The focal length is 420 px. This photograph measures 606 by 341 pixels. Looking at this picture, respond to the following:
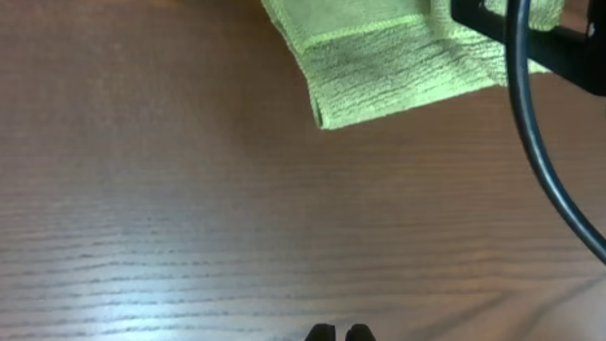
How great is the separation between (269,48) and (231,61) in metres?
0.02

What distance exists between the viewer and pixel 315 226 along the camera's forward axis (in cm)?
24.6

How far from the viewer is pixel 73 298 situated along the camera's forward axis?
0.22 metres

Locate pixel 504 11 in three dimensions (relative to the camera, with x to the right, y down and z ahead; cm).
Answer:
(9.1, -7.2, 18.7)

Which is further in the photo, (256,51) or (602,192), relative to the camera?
(602,192)

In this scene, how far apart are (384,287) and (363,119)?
0.347 ft

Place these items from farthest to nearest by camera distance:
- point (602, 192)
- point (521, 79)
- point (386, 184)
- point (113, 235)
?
1. point (602, 192)
2. point (386, 184)
3. point (113, 235)
4. point (521, 79)

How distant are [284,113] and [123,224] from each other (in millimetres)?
103

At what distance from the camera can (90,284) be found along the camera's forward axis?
22.4 centimetres

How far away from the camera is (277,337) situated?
24.5 centimetres

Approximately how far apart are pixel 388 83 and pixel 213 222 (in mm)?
120

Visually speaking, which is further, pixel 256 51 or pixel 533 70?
pixel 533 70

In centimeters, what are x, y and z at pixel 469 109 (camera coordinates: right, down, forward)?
(10.5, -3.8, 26.0)

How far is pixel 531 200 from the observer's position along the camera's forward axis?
0.900 ft

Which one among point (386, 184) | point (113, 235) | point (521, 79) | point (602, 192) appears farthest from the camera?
point (602, 192)

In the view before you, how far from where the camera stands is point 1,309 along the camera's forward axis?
8.53 inches

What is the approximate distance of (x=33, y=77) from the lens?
0.700 feet

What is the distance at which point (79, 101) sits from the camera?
21.8 centimetres

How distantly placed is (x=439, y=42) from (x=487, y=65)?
3.0 cm

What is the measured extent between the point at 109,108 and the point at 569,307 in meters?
0.33

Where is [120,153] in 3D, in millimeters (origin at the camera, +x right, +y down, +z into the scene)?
(-92, -8, 223)

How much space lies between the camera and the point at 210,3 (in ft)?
0.74

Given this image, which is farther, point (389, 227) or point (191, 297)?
point (389, 227)
